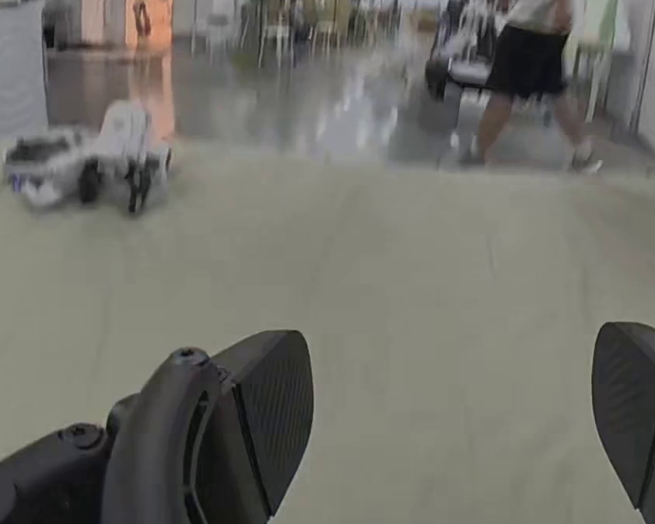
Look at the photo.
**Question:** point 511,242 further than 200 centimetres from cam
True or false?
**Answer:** False

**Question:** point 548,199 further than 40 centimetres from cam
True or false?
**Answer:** True

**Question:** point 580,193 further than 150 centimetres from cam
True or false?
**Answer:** False

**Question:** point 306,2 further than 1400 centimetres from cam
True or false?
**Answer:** False

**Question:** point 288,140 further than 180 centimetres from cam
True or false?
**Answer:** True

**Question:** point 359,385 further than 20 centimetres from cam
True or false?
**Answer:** True

